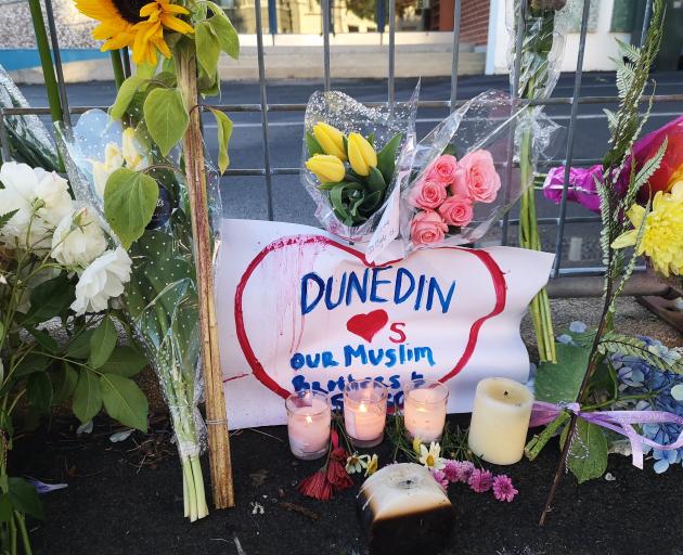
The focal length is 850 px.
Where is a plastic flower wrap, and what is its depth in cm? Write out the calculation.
Location: (153, 273)
Edge pixels: (104, 114), (205, 511)
Size in the image = sqrt((205 - 104)^2 + (511 - 114)^2) = 410 px
True size ≈ 47.7 cm
Depth = focal length * true size / size in the image = 850 * 47.7 / 410 = 98.9 cm
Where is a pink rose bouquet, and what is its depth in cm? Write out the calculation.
Location: (450, 195)
Edge pixels: (410, 239), (490, 153)
Size in the image = sqrt((490 - 410)^2 + (239 - 153)^2) = 117 px
True size ≈ 14.1 cm
Depth = focal length * true size / size in the image = 850 * 14.1 / 117 = 102.4 cm
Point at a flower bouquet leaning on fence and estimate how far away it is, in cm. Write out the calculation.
Location: (465, 173)
Edge pixels: (409, 250), (510, 99)
Size in the image = sqrt((510 - 409)^2 + (250 - 99)^2) = 182 px
True size ≈ 22.3 cm
Depth = focal length * true size / size in the image = 850 * 22.3 / 182 = 104.1 cm
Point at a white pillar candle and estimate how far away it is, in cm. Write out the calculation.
Location: (500, 421)
Edge pixels: (495, 463), (504, 378)
Size in the image = sqrt((504 - 495)^2 + (463 - 378)^2) = 85 px
True size ≈ 10.5 cm
Depth = focal length * true size / size in the image = 850 * 10.5 / 85 = 105.0 cm
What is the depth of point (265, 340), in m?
1.093
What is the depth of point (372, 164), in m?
1.021
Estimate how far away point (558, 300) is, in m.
1.362
